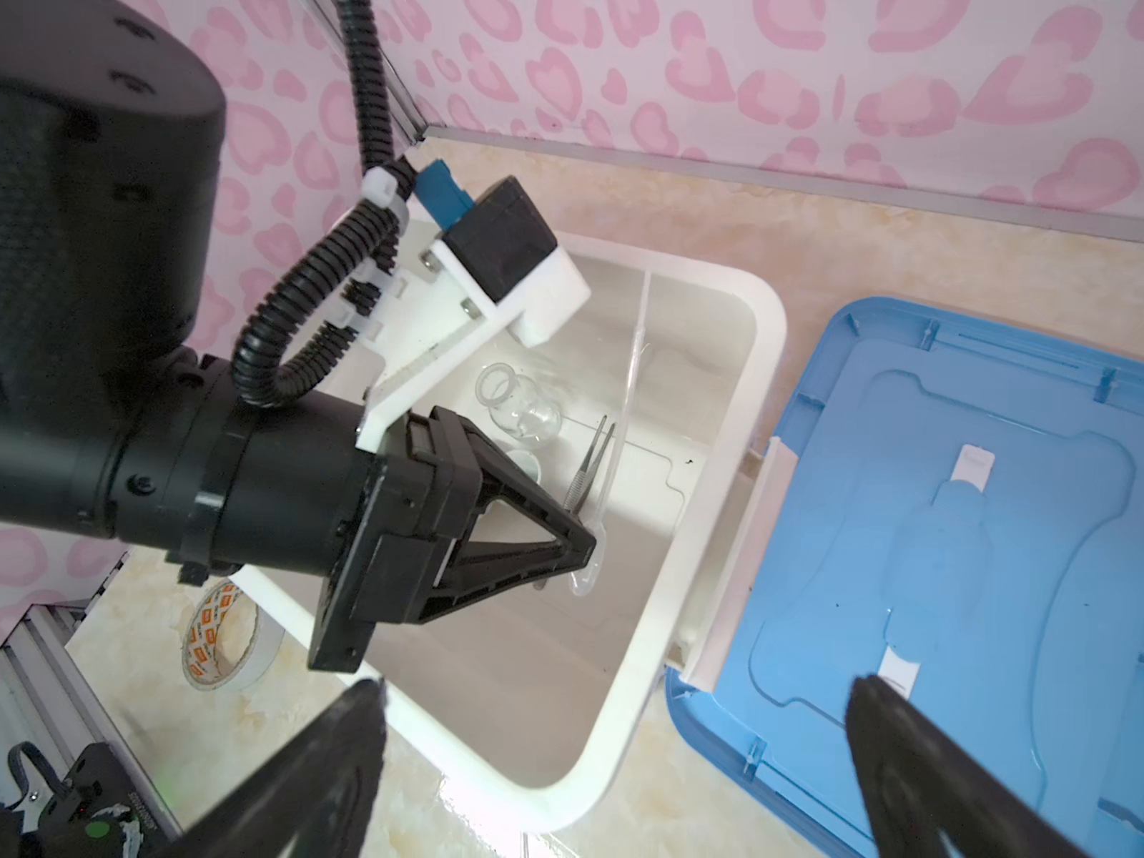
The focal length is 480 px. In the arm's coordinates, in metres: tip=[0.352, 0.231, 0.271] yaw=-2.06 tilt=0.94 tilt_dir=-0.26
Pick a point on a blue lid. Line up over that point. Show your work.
Blue lid: pixel (1049, 588)
Spot straight below the gripper: (686, 690)
Offset right in the picture ≈ 0.194 m
Offset up in the picture ≈ 0.048 m
Picture right, in the arm's axes = (cos(yaw), sin(yaw)) = (cos(-2.06), sin(-2.06)) = (-0.470, -0.883)
Picture up, in the arm's axes = (-sin(yaw), cos(yaw)) = (0.883, -0.470)
Move = offset right * picture right + offset up * picture up = 0.194 * (-0.470, -0.883) + 0.048 * (0.883, -0.470) = (-0.049, -0.194) m
Target = tip + move = (0.352, 0.231) + (-0.049, -0.194) = (0.303, 0.037) m
Distance to move = sqrt((-0.049)^2 + (-0.194)^2) = 0.200 m
Lined up before the move (within 0.02 m)? 0.200 >= 0.02, so no
